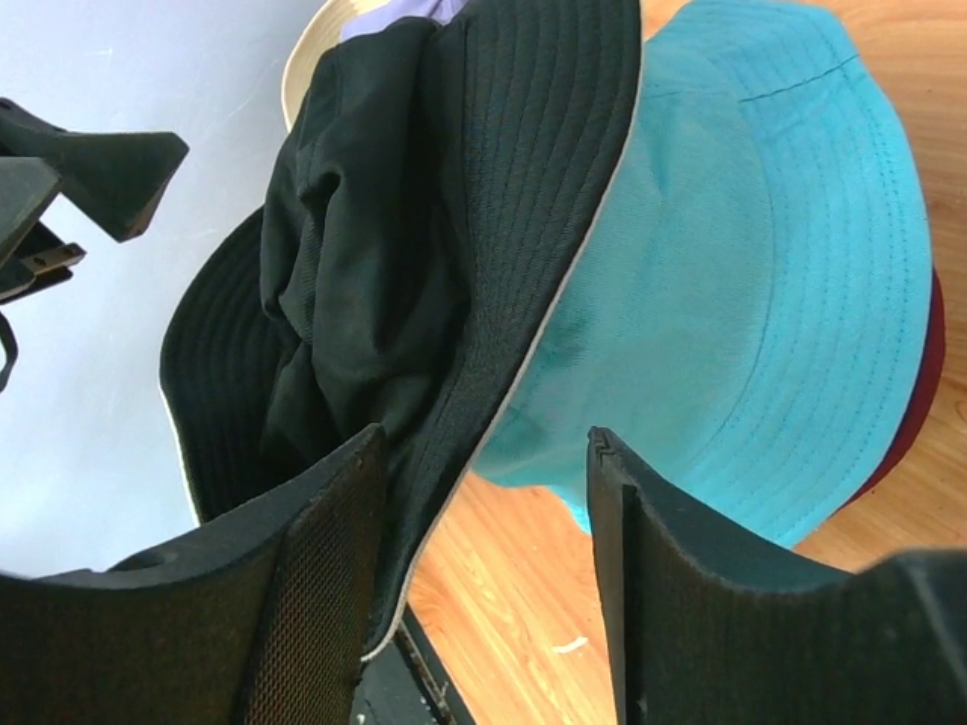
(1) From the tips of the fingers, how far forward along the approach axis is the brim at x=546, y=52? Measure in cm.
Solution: 9.7 centimeters ahead.
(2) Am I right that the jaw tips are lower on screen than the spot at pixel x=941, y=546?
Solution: No.
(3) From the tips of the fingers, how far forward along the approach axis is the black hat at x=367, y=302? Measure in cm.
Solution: 4.8 centimeters ahead.
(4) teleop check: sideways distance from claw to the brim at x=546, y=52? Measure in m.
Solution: My estimate is 0.014 meters right.
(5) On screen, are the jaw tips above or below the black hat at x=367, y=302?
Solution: In the photo, the jaw tips are below the black hat at x=367, y=302.
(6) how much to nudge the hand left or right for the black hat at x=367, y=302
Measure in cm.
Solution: For the black hat at x=367, y=302: 3.5 centimeters left.
